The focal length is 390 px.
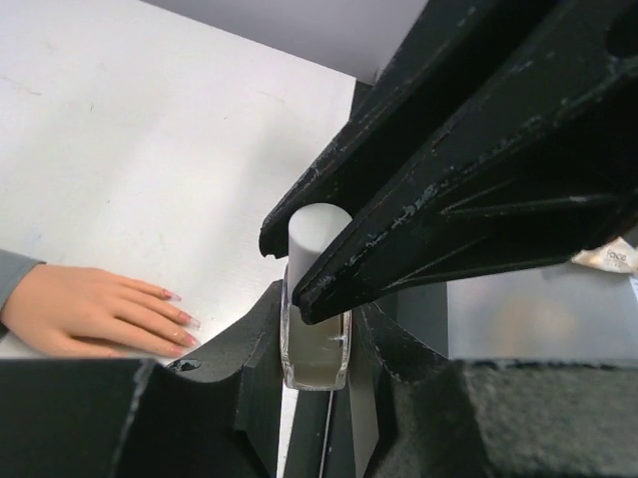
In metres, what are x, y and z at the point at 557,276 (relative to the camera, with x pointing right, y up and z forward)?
(0.357, -0.056, 0.580)

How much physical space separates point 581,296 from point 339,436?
43.2 centimetres

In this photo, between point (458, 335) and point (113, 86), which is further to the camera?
point (113, 86)

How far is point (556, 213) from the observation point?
0.315ft

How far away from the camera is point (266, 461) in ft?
0.285

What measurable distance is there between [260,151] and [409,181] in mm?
506

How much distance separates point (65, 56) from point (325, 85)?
0.393m

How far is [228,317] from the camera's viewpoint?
0.416 m

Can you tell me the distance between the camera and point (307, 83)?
2.230 ft

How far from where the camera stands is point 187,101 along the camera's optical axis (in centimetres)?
57.6

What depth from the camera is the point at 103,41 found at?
597mm

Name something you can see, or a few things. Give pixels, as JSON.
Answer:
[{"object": "small clear bottle", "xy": [315, 360]}]

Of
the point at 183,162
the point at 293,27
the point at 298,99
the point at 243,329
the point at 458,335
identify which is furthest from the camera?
the point at 293,27

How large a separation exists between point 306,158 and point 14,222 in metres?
0.360

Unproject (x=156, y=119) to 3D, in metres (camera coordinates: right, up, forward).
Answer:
(-0.223, 0.164, 0.540)

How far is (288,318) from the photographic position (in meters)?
0.107

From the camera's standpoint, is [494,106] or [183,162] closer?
[494,106]

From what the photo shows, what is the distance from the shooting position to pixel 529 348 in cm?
49.5
